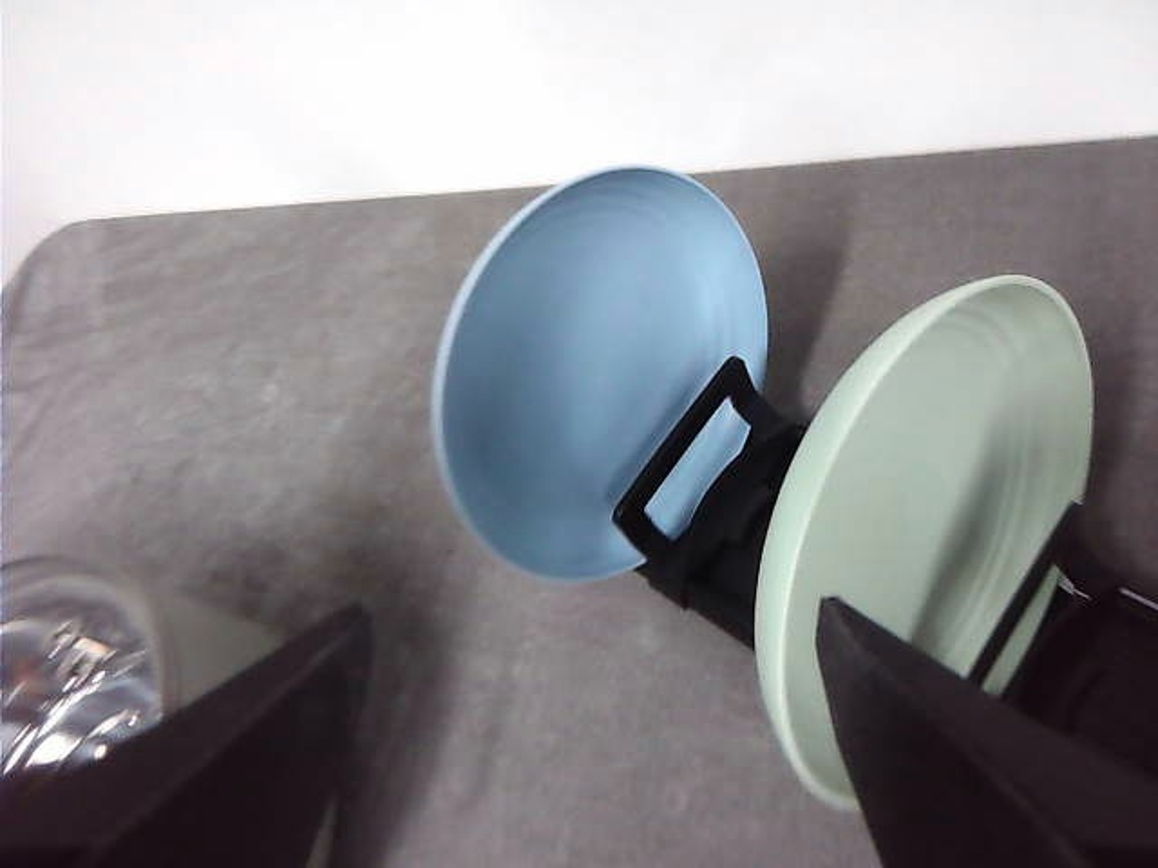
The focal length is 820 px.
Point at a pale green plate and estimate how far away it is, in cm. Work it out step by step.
Position in the image: (943, 460)
Edges: (773, 720), (1056, 294)
Span in the image = √((1056 - 773)² + (720 - 294)²) = 511 px
Real span ≈ 18.5 cm
Depth = focal length · real span / span in the image = 820 · 18.5 / 511 = 29.7 cm
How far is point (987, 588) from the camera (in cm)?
36.3
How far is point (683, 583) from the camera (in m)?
0.421
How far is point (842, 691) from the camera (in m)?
0.115
